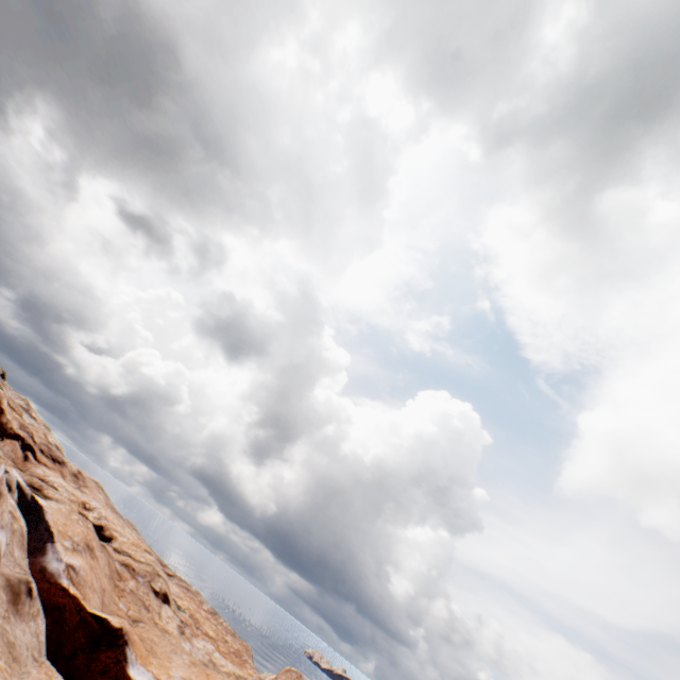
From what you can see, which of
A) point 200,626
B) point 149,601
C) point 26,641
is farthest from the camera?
point 200,626

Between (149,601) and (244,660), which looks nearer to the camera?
(149,601)

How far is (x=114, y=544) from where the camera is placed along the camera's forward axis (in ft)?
115

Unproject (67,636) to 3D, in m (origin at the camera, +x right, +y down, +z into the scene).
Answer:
(-16.49, 17.97, 20.58)

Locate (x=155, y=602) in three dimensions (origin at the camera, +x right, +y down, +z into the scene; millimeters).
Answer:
(-17087, 24375, 31516)

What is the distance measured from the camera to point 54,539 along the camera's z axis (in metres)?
23.2

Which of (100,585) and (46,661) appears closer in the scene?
(46,661)

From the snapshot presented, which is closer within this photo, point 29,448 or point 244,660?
point 29,448

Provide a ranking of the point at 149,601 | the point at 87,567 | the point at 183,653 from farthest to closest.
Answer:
the point at 149,601 → the point at 183,653 → the point at 87,567

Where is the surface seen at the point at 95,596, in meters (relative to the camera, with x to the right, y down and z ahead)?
(-17.37, 18.20, 24.11)

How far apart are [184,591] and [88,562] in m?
35.1

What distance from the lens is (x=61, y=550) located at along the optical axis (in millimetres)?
22922

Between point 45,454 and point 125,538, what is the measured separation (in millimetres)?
17748

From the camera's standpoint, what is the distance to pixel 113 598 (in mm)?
27172

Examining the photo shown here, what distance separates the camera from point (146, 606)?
30000mm

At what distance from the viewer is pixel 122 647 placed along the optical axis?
20609mm

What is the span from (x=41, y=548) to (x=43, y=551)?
0.27 m

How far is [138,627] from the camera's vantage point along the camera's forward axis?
88.2 feet

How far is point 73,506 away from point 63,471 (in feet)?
75.1

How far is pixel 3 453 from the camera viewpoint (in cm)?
3788

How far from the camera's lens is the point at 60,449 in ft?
185

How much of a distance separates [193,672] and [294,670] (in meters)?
19.6

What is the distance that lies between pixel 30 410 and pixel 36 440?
17.1 meters
